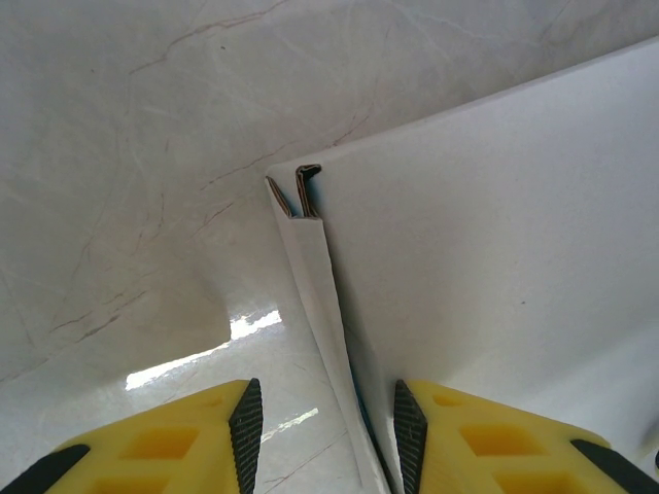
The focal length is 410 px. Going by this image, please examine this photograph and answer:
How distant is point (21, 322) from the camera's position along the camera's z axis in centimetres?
8.2

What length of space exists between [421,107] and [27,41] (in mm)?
82

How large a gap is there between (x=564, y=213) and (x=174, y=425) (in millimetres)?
127

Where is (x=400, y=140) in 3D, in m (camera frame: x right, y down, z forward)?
(0.019, -0.027, 0.099)

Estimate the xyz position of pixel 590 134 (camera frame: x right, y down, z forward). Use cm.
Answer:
(8.2, -3.5, 12.3)

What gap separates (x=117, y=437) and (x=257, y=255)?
0.048 meters

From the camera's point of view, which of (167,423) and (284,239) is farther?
(284,239)

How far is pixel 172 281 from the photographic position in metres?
0.092

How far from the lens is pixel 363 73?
0.092 m

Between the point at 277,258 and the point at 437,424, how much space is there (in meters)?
0.053

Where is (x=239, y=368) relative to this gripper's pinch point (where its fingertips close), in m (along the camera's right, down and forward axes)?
(-0.023, -0.003, 0.016)

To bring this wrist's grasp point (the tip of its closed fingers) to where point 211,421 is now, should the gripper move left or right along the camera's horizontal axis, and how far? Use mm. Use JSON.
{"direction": "left", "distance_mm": 20}

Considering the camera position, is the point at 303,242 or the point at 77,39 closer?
the point at 77,39

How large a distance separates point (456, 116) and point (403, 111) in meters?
0.014

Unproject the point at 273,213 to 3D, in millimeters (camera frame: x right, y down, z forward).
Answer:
(-12, -8, 96)

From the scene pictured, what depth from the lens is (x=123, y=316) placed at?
9.0cm

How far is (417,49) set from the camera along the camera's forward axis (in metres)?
0.096

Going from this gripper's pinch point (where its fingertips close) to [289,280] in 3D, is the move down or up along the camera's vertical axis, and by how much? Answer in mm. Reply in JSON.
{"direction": "up", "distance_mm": 27}

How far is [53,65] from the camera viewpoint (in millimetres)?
69

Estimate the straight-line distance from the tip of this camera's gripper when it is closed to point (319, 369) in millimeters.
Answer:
27

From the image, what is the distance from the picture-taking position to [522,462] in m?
0.057

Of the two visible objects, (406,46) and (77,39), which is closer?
(77,39)

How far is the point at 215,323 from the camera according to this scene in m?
0.100

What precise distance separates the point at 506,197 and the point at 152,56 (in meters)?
0.098

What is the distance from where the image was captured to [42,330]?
84 mm
